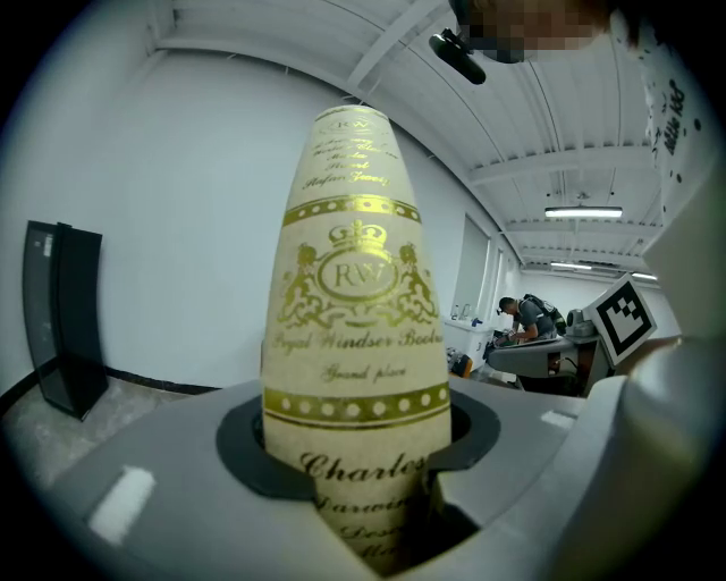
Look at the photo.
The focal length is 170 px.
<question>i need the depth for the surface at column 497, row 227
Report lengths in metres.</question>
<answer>3.011 metres or so.</answer>
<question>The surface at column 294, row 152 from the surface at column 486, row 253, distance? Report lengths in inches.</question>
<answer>approx 140.2 inches</answer>
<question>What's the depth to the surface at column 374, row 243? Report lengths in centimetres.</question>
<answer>About 6.6 centimetres.</answer>
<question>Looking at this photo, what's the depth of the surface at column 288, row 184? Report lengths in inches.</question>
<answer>Estimated at 40.7 inches.</answer>
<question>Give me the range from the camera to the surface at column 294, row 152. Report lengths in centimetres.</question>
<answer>The camera is 100.9 centimetres from the surface at column 294, row 152.</answer>
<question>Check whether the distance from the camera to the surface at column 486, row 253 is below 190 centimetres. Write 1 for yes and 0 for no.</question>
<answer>0</answer>
